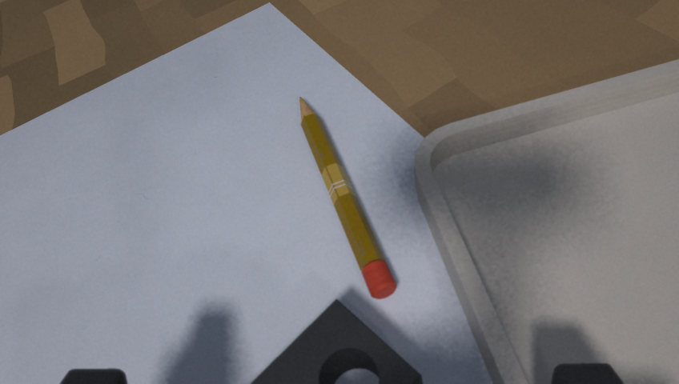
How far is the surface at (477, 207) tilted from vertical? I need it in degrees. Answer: 90°
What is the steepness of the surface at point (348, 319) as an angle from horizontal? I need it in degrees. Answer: 0°
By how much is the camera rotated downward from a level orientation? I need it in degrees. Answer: 52°
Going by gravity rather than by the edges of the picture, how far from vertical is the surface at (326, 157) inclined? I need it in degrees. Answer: 89°
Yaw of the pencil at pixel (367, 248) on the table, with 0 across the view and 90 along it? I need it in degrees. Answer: 72°
